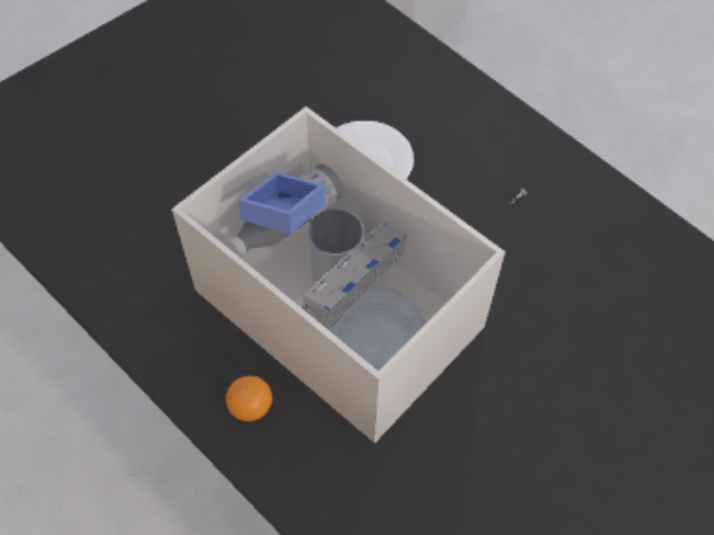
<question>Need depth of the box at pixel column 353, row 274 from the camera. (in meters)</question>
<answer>1.25 m</answer>
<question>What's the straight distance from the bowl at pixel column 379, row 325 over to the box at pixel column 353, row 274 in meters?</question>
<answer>0.16 m</answer>
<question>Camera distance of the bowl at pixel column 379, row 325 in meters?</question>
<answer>1.38 m</answer>
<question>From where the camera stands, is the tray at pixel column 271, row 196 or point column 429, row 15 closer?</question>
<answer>the tray at pixel column 271, row 196</answer>
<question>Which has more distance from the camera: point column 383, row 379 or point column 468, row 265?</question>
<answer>point column 468, row 265</answer>
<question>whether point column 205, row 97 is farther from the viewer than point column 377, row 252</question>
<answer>yes</answer>
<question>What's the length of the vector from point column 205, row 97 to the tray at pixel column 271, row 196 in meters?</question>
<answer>0.41 m</answer>
